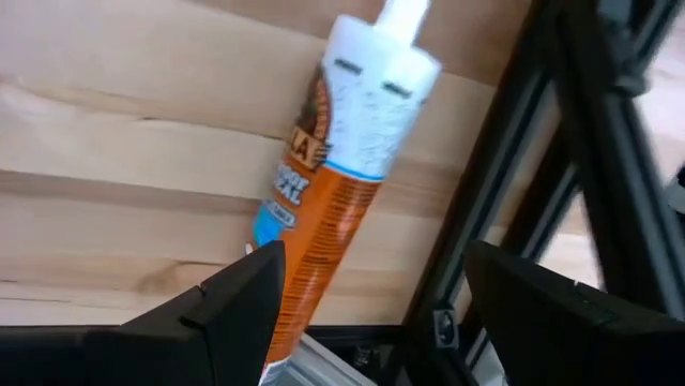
Suppose a depth sensor read the orange sealant cartridge seen at column 343, row 183 as exactly as far away as the black frame rail seen at column 556, row 184, and the reading for the black frame rail seen at column 556, row 184 was accurate. Was the reading for the orange sealant cartridge seen at column 343, row 183 too low or too high? too high
If the black frame rail seen at column 556, row 184 and the orange sealant cartridge seen at column 343, row 183 traded places in a tray, with the black frame rail seen at column 556, row 184 moving to where the orange sealant cartridge seen at column 343, row 183 is, which way in the image would the black frame rail seen at column 556, row 184 move, right or left? left
If I flick the black frame rail seen at column 556, row 184 sideways toward whichever left-or-right border of the image is farthest, does it go left or right? left
